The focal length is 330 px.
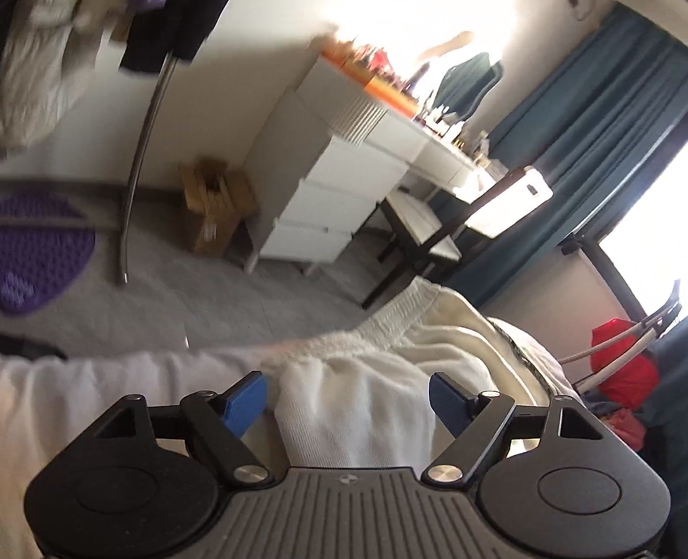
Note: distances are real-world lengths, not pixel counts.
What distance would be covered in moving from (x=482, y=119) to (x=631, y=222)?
3.474 ft

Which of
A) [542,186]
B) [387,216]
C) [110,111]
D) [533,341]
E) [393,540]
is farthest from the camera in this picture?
[387,216]

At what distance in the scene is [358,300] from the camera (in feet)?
5.112

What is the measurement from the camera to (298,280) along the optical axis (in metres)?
1.427

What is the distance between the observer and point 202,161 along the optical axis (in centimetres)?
122.8

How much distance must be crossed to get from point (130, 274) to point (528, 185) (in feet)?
4.894

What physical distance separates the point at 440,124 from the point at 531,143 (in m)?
0.698

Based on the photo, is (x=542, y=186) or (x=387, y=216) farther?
(x=387, y=216)

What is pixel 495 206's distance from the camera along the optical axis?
1.190 meters

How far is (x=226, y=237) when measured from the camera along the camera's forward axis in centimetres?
120.7

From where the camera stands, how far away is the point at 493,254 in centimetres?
173.7

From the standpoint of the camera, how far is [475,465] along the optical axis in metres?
0.061

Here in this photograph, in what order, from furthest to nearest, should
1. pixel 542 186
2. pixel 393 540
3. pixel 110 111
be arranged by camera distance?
pixel 542 186, pixel 110 111, pixel 393 540

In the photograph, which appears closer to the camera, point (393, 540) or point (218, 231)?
point (393, 540)

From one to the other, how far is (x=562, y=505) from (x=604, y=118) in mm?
2105

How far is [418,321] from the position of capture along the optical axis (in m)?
0.431

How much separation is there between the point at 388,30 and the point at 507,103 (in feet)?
3.147

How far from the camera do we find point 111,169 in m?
1.045

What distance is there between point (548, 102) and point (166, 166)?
6.716 feet

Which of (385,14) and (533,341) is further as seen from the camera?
(385,14)

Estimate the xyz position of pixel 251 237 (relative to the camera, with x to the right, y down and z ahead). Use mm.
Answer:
(-359, -165, 1258)

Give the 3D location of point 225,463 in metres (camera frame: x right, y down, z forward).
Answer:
(-0.027, 0.041, 0.062)

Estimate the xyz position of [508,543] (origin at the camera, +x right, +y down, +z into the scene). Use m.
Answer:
(0.027, 0.044, 0.037)
